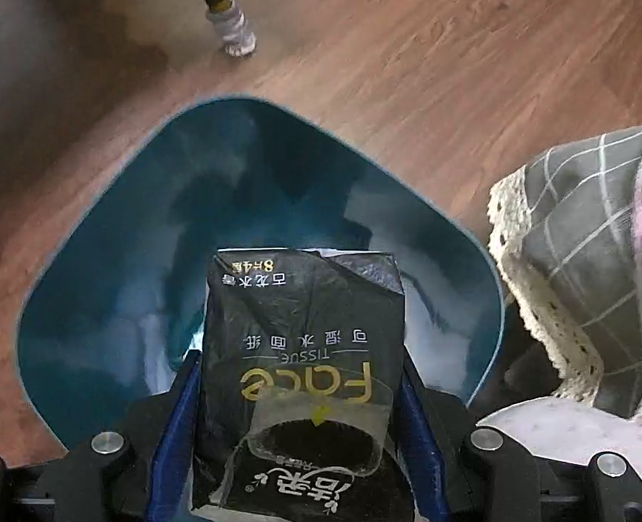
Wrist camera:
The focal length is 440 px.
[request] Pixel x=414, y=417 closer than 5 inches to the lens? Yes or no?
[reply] Yes.
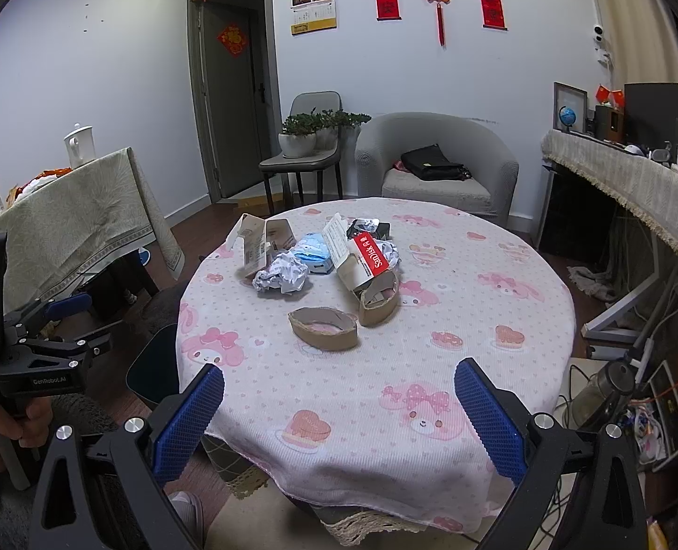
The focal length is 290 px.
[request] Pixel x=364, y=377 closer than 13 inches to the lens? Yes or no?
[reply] Yes.
